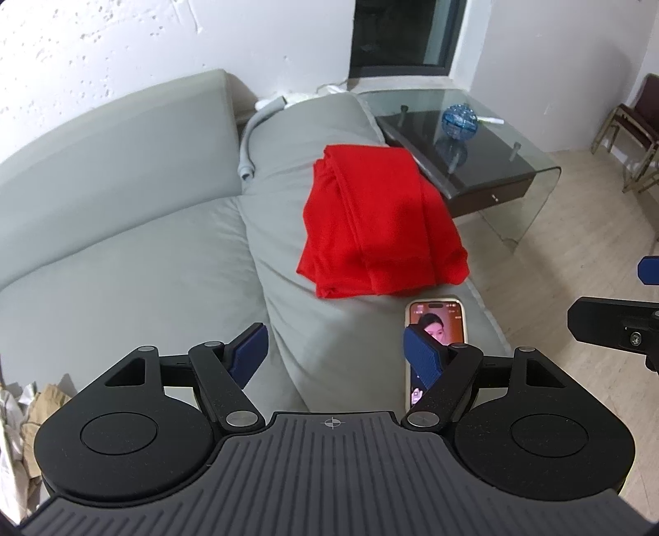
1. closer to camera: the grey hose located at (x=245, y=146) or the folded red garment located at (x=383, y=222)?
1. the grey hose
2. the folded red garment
2
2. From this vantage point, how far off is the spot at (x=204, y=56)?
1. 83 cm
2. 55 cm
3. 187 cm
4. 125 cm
2
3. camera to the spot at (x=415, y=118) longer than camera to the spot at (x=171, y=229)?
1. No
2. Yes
2
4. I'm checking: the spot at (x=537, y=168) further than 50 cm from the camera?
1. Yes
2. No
1
